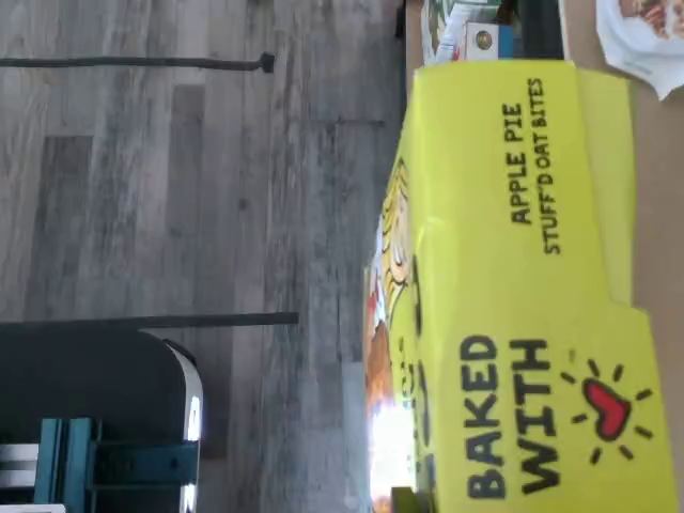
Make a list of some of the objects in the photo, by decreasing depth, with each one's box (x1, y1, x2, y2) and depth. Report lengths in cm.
- small white box: [465, 22, 513, 61], 85.6 cm
- white plastic package: [596, 0, 684, 99], 31.3 cm

